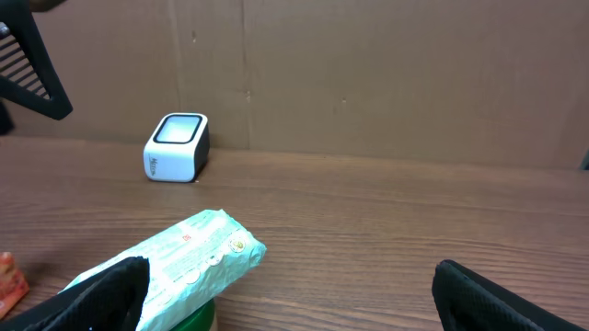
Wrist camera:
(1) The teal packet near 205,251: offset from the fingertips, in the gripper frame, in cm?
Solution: 6.0 centimetres left / 6.9 centimetres down / 9.0 centimetres forward.
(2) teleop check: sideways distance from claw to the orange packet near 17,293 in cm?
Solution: 27.3 centimetres left.
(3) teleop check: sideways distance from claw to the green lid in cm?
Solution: 6.1 centimetres left.
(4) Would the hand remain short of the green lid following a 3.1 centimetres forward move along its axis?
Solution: Yes.
